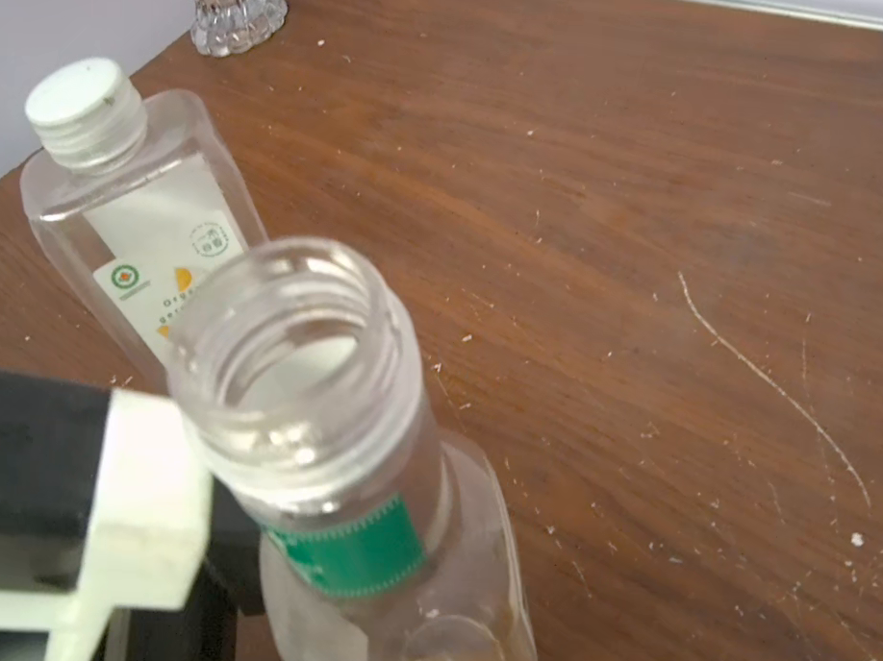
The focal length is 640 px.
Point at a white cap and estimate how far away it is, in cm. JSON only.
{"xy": [83, 107], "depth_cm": 23.7}
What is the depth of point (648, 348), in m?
0.331
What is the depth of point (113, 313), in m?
0.289
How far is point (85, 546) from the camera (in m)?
0.129
